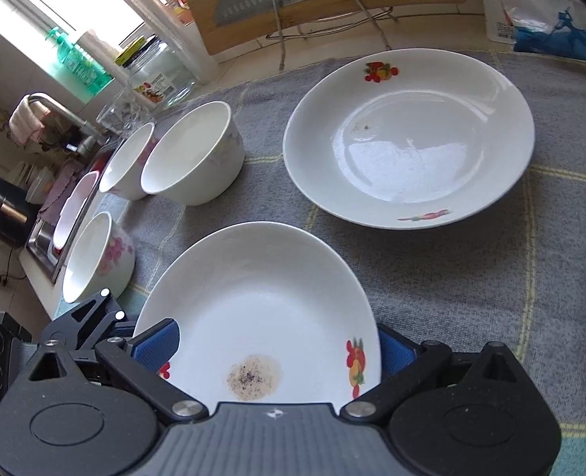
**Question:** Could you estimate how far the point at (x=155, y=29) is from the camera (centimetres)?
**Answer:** 35.9 centimetres

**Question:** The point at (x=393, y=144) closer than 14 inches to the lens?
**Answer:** Yes

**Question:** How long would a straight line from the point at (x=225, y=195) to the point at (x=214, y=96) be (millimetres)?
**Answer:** 224 millimetres

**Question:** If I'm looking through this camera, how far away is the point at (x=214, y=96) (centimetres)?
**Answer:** 39.4 centimetres

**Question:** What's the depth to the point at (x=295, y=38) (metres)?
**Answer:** 0.391 metres

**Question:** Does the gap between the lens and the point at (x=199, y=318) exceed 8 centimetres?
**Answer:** Yes

